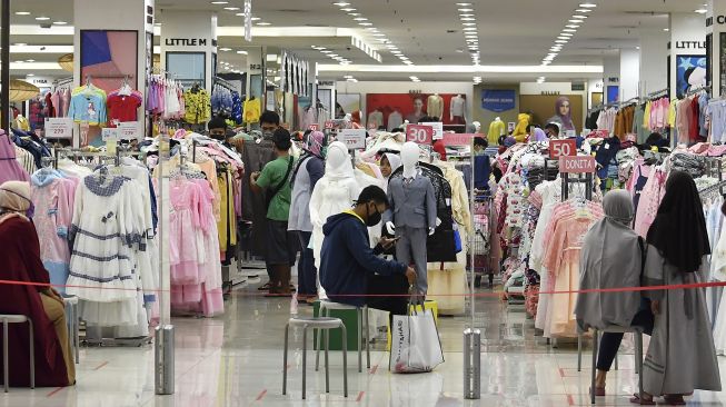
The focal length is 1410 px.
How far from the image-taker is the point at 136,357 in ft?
32.9

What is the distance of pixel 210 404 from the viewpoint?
8133mm

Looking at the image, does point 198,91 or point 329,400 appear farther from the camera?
point 198,91

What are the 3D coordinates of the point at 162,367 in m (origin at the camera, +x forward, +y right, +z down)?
(8.27, -1.17, 0.96)

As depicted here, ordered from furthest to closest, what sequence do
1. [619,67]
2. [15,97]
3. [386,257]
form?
[619,67] → [15,97] → [386,257]

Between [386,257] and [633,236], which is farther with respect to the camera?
[386,257]

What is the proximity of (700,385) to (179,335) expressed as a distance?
187 inches

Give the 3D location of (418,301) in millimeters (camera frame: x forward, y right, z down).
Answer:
(9484, 373, 660)

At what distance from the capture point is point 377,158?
13.6 m

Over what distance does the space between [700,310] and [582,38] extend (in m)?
24.1

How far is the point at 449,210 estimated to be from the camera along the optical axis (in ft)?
39.3

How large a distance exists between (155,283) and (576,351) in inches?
127

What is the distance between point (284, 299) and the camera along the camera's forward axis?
46.1 ft

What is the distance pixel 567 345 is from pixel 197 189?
348 centimetres

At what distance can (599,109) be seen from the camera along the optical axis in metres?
30.7

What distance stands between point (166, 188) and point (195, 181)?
3.51 m

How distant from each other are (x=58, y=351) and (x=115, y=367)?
3.25 ft

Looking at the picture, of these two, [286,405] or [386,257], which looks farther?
[386,257]

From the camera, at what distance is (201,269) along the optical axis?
40.2 ft

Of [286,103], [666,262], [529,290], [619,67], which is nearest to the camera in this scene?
[666,262]

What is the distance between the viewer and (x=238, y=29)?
97.6 ft

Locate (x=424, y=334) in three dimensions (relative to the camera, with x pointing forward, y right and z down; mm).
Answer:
(9266, 401, 856)

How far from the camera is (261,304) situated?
13742 mm
